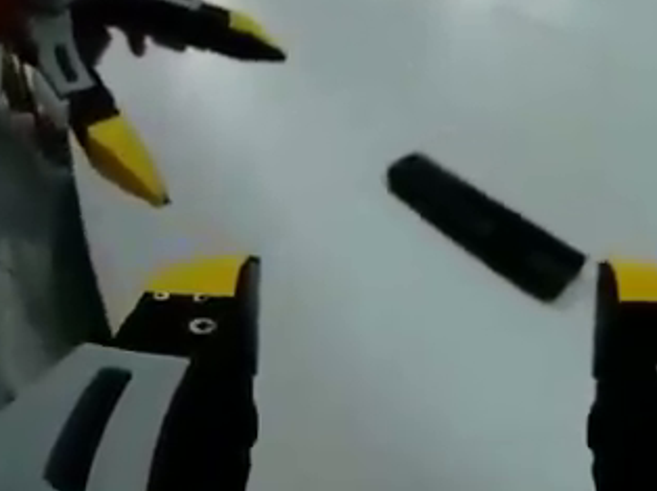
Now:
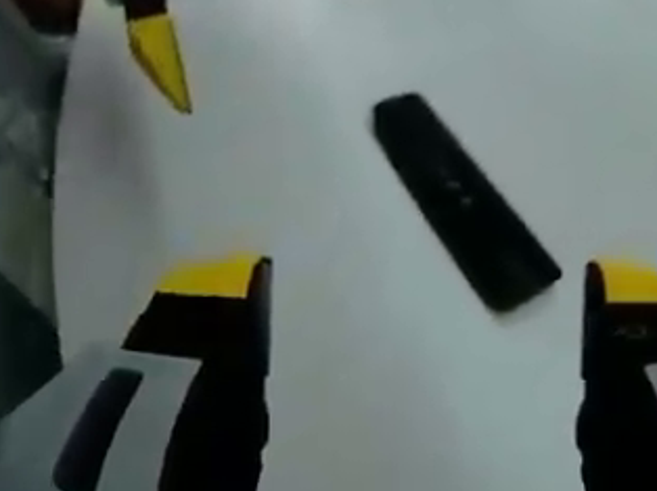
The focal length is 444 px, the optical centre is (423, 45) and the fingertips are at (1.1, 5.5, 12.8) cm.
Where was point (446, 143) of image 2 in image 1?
[458, 185]
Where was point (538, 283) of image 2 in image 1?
[568, 272]
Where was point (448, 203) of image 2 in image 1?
[473, 231]
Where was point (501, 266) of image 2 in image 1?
[531, 266]
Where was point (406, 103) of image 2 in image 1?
[413, 163]
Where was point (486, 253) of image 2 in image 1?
[516, 260]
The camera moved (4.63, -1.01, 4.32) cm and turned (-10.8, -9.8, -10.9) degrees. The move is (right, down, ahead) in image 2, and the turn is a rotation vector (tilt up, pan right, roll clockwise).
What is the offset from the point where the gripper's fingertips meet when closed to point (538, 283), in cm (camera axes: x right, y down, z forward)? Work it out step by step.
Match in image 1: (568, 272)
Lens distortion: too large to triangulate
Estimated depth ≈ 18.8 cm
Right of the camera ≈ 5.6 cm
Down from the camera ≈ 11.6 cm
From the fingertips = (right, down, depth) − fingertips = (5.6, 11.6, 18.8) − (1.1, 5.5, 12.8) = (4.5, 6.1, 6.0) cm
Would closing now pinch that exact spot? no
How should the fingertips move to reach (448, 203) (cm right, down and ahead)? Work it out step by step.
Match in image 1: (473, 231)
Lens distortion: small
With the camera's turn undone = (473, 231) rotated by (10.8, 9.8, 10.9) degrees = (519, 156)
Shift in x = 519 − 448 = 71 px
Pixels from centre = 519 − 423 = 96 px
Depth = (focal length × move right − pixels from centre × move ahead) ÷ shift = (444 × 4.63 − 96 × 4.32) ÷ 71 = (2055.72 − 414.72) ÷ 71 = 1641 ÷ 71 = 23.1 cm
Right of the camera ≈ 1.4 cm
Down from the camera ≈ 8.7 cm
From the fingertips = (right, down, depth) − fingertips = (1.4, 8.7, 23.1) − (1.1, 5.5, 12.8) = (0.3, 3.2, 10.3) cm
Would closing now pinch that exact spot? no
